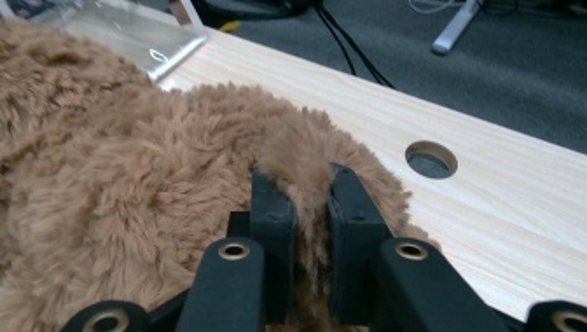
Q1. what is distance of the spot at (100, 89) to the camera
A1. About 15.8 centimetres

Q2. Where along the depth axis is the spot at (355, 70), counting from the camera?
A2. About 152.7 centimetres

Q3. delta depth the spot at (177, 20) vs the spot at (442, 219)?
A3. About 16.0 centimetres

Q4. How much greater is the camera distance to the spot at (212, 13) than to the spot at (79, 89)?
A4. About 159.3 centimetres

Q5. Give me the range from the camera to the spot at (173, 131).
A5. About 12.9 centimetres

